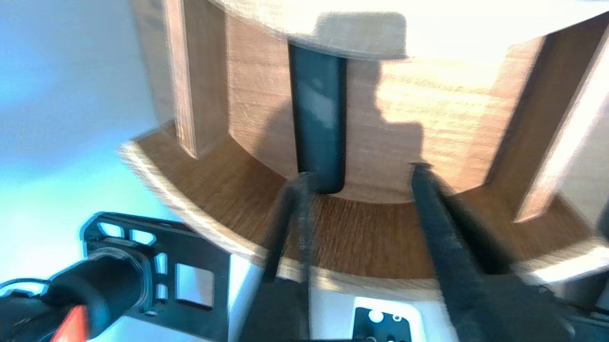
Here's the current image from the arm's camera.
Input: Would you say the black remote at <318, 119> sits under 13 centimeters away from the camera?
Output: no
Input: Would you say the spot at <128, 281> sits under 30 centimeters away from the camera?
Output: no
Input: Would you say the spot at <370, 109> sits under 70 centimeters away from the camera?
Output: yes
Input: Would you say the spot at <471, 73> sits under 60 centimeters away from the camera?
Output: yes
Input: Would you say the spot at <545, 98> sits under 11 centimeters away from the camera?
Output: no
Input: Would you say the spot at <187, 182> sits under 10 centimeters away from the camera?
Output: no
